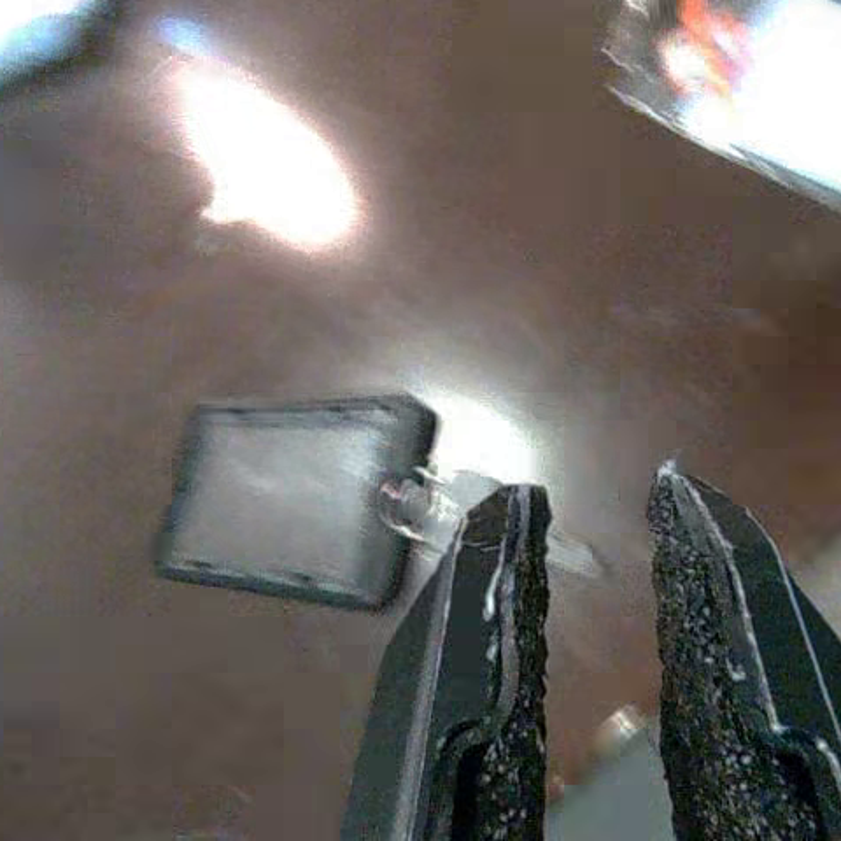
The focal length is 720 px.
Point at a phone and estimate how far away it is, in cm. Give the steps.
Pixel: (289, 498)
Opposite edges: (278, 596), (312, 399)
Size in the image = sqrt((312 - 278)**2 + (596 - 399)**2) = 200 px
Physical size ~ 6.9 cm
Depth = focal length * physical size / size in the image = 720 * 6.9 / 200 = 24.8 cm
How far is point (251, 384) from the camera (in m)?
0.275
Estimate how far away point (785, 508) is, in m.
0.184
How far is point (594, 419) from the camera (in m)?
0.214
